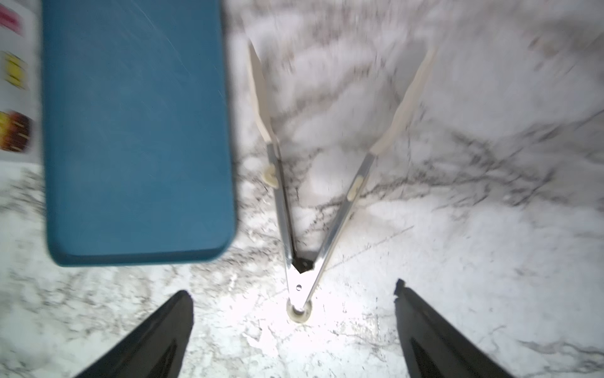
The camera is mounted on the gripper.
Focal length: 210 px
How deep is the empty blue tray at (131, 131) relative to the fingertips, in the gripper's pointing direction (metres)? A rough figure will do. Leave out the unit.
0.19

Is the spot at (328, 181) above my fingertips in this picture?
yes

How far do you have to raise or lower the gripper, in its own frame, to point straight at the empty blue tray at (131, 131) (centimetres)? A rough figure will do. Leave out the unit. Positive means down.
-3

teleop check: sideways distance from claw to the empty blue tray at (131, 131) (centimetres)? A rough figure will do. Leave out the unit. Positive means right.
-20

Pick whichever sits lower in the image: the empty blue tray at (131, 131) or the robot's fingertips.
the robot's fingertips

